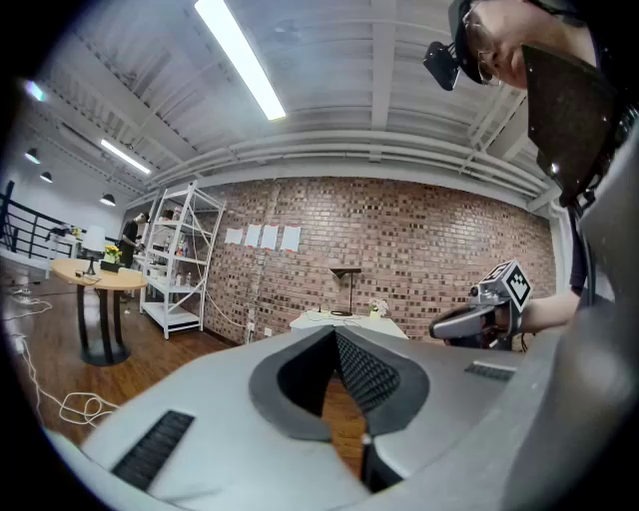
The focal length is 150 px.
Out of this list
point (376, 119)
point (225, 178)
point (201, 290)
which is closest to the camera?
point (376, 119)

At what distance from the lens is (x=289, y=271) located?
5.388 ft

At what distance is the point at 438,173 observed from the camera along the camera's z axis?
1628 millimetres

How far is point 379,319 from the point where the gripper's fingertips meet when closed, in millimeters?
1401

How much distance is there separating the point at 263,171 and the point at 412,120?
7.110 feet

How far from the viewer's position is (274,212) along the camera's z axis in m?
1.84

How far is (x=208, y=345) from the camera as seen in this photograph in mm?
1352

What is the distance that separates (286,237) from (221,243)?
1054mm

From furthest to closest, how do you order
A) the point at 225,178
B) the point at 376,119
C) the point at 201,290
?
the point at 225,178
the point at 201,290
the point at 376,119

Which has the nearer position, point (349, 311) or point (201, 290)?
point (349, 311)

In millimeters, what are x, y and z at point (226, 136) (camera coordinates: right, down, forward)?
(-1672, -1811, 1753)

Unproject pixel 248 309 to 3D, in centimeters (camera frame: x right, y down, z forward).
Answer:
(-101.2, 72.6, 161.7)

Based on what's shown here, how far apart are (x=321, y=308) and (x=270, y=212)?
4.454 feet

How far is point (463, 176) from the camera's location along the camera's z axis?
1.57 metres

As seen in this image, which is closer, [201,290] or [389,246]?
[389,246]

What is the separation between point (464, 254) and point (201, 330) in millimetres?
3572

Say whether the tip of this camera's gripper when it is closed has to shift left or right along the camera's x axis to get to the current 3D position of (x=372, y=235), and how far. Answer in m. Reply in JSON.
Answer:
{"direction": "right", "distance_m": 0.438}

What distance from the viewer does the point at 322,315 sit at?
4.082 feet

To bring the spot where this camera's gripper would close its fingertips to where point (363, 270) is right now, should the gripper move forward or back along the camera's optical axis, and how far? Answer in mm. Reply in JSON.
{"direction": "forward", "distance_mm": 1420}

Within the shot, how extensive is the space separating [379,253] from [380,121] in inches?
57.36

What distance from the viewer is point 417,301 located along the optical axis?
1.38 metres

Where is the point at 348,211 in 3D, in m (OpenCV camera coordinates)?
(0.198, -0.450, 1.689)

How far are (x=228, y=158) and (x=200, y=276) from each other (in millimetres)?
1804

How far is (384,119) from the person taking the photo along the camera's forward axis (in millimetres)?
1259

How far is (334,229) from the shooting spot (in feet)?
5.47

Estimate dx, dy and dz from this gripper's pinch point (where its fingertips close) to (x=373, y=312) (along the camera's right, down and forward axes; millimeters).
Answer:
(385, 533, 1207)

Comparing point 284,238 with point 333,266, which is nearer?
point 333,266
